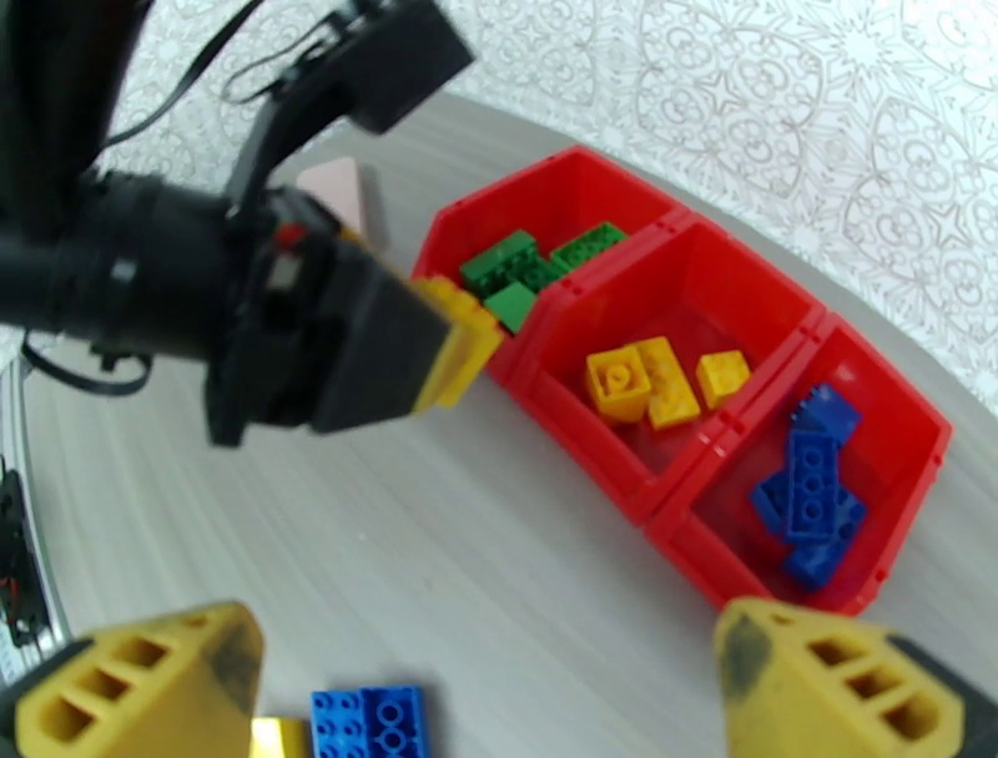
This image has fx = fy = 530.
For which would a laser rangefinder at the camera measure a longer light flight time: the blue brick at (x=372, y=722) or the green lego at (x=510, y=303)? the green lego
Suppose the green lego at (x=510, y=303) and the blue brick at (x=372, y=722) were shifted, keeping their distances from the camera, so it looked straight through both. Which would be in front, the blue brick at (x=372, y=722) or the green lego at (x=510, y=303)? the blue brick
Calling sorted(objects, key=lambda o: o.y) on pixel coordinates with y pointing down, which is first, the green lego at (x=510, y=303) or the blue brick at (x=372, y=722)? the green lego
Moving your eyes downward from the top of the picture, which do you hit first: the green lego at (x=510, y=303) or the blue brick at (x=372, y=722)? the green lego
